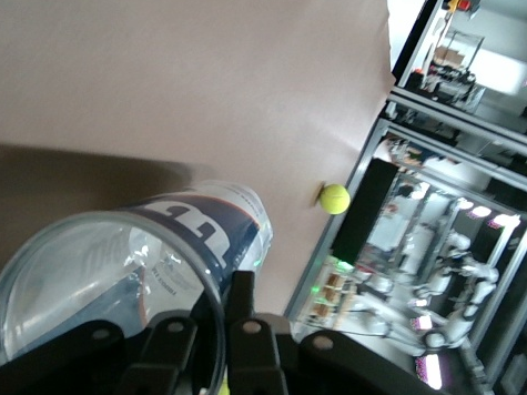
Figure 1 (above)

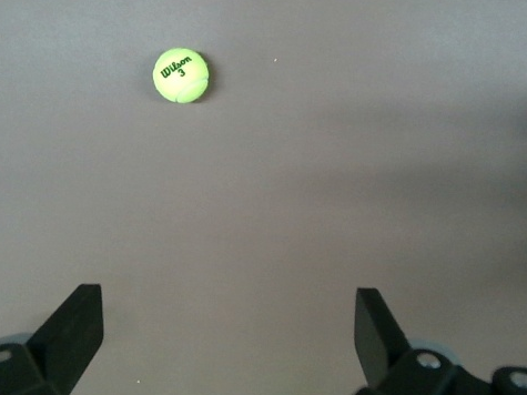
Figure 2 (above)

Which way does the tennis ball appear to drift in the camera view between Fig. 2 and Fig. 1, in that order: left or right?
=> right
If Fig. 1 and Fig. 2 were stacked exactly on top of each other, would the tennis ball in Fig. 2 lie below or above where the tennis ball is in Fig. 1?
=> above
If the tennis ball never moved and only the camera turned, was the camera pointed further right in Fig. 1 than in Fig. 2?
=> no
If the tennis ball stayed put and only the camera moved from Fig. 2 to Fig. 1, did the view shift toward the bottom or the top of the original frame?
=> the top
